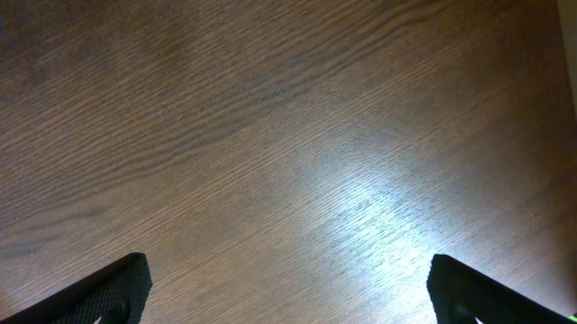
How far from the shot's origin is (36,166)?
0.618ft

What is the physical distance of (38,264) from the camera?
0.205 meters

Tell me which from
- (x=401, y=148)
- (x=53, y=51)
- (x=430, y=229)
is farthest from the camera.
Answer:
(x=430, y=229)

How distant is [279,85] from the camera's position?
0.670ft

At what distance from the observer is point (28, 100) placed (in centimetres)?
17.8

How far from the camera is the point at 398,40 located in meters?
0.212

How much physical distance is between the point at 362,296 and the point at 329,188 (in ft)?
0.382

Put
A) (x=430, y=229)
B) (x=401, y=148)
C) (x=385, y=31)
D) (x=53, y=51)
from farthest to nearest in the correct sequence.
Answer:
(x=430, y=229) → (x=401, y=148) → (x=385, y=31) → (x=53, y=51)

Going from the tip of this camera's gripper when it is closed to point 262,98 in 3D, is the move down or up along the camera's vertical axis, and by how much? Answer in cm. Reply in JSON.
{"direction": "up", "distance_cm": 7.8}

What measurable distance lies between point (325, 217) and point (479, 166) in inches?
5.73

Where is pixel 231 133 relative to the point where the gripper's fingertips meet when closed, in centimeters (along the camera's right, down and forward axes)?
(-3.8, -5.4, 11.2)

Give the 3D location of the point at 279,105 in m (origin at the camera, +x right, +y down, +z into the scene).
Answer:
(-0.005, -0.039, 0.208)

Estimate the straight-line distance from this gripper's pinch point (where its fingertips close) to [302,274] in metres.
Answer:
0.169

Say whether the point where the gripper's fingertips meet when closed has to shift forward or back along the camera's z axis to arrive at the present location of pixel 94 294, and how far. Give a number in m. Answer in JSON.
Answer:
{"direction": "back", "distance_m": 0.026}

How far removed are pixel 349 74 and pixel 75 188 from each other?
0.206 m

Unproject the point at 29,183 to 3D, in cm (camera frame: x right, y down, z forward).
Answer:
(-16.9, 1.5, 19.0)

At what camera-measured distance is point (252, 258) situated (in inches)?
9.34

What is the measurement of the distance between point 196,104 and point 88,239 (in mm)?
125

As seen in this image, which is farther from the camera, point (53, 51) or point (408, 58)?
point (408, 58)

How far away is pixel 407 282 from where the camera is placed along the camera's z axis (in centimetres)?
27.6

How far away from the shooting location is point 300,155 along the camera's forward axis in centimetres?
22.1

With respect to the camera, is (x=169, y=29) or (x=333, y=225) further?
(x=333, y=225)

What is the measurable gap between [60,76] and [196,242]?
0.465ft

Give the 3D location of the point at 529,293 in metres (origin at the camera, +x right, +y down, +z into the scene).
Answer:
(0.265, 0.145, 0.315)

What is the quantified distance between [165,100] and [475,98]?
0.239 metres

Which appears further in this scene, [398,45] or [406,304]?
[406,304]

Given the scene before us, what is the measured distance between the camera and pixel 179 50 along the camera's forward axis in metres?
0.187
